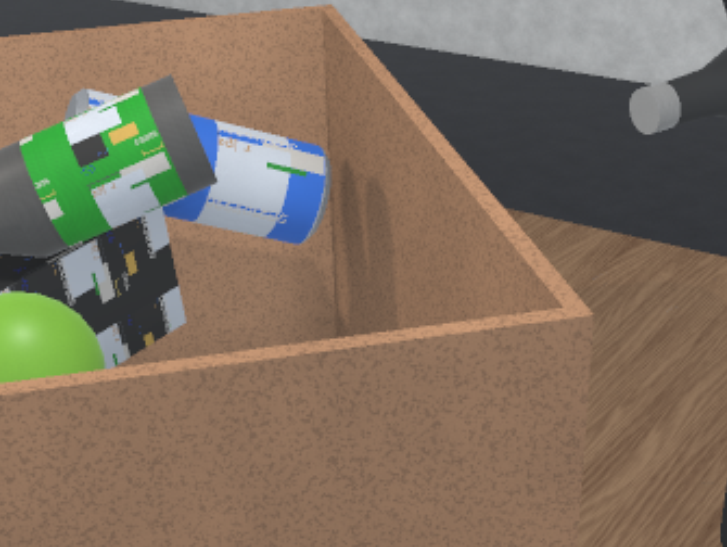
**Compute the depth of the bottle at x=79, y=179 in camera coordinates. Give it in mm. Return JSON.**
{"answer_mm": 576}

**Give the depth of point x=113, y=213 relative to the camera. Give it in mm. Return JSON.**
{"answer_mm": 588}

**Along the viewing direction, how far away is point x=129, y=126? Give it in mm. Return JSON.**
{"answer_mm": 579}

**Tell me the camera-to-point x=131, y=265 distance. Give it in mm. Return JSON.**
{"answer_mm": 643}

